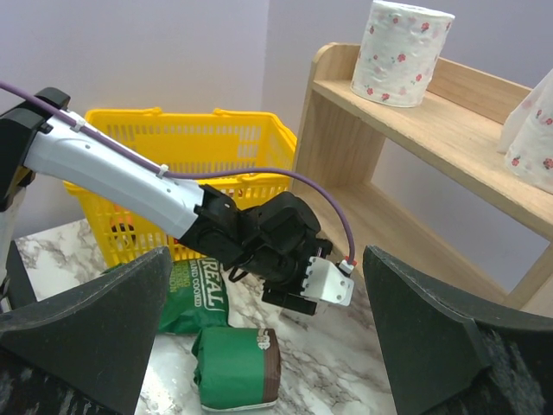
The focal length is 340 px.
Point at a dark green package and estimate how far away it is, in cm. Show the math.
Location: (237, 373)
Edges: (196, 369), (280, 369)
Span in the image = 280 - 196 = 84 px
Real span ≈ 12.0 cm
Distance from the camera = focal length * real span / span in the image = 340 * 12.0 / 84 = 48.6 cm
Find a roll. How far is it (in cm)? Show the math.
Location: (403, 38)
Edges: (362, 43), (434, 63)
Span in the image = sqrt((434 - 362)^2 + (63 - 43)^2) = 75 px
Real span ≈ 9.8 cm
Distance from the camera = focal length * real span / span in the image = 340 * 9.8 / 75 = 44.4 cm
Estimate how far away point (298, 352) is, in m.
0.62
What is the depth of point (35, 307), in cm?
8.4
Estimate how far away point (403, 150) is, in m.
0.73
